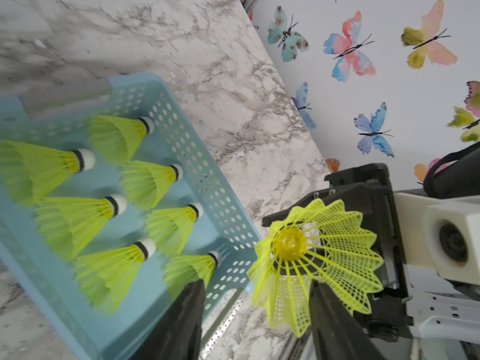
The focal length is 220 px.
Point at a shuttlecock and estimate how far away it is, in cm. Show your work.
Location: (34, 168)
Endpoints: (40, 198), (45, 147)
Apparent span = sqrt((45 - 40)^2 + (198 - 147)^2) = 51 px
True span: about 5.1 cm
Distance from the camera = focal length * true span / apparent span = 220 * 5.1 / 51 = 22.0 cm
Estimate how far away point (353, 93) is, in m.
0.624
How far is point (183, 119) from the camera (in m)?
0.317
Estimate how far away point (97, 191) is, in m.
0.288
